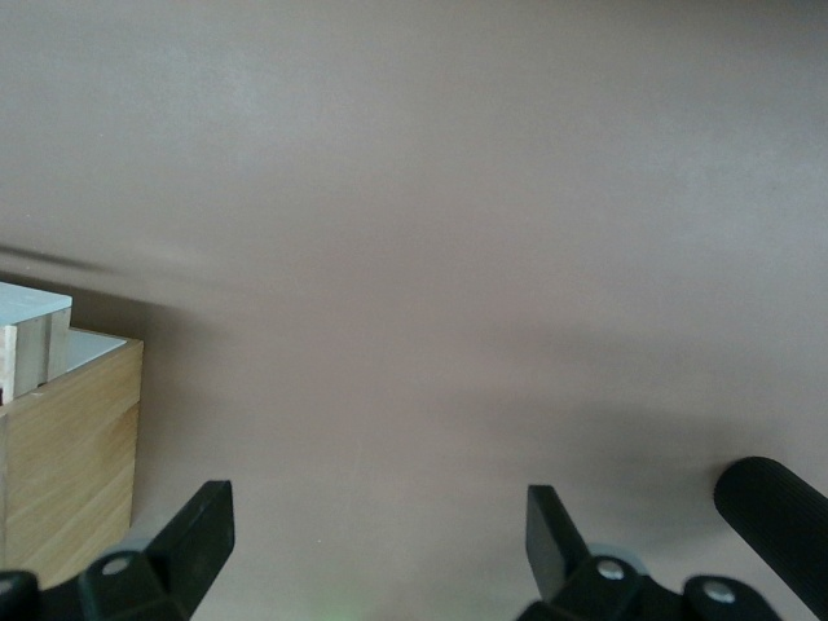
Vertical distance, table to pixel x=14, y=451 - 0.186m
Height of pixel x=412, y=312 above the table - 0.000m
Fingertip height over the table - 0.400m
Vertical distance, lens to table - 0.546m
